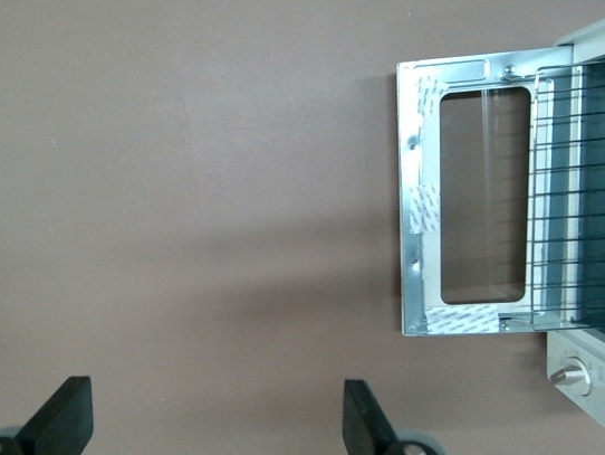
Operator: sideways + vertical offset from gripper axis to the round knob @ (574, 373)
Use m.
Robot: right 0.325 m, down 0.120 m
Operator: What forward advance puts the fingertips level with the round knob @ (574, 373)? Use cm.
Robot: 25.3 cm
